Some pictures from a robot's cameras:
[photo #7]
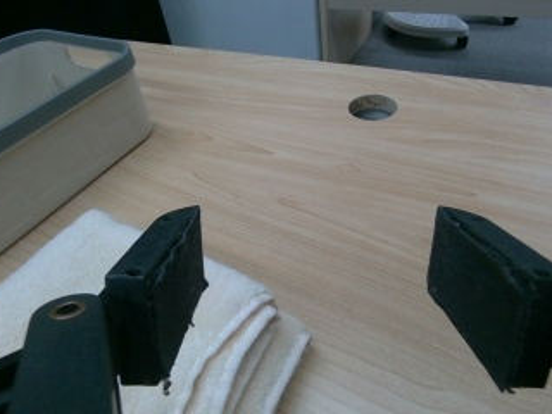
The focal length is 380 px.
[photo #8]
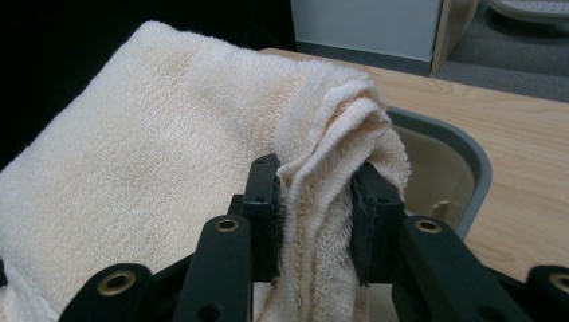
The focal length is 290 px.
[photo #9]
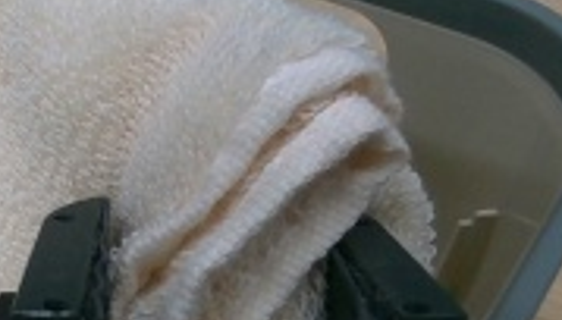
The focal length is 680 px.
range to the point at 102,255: 3.5 in.
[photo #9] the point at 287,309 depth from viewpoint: 3.6 in.
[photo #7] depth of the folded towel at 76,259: 8.4 in.
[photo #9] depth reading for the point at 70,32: 4.7 in.
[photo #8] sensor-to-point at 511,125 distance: 10.6 in.
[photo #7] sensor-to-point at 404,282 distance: 9.4 in.
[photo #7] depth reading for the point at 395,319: 8.7 in.
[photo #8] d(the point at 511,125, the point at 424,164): 6.0 in.
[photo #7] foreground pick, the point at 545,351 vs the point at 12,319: The point at 545,351.
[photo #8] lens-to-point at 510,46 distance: 51.7 in.
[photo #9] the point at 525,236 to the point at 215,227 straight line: 3.8 in.
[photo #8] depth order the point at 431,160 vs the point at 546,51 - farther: The point at 546,51.
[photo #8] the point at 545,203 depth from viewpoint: 8.4 in.
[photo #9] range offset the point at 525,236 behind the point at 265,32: 2.3 in.
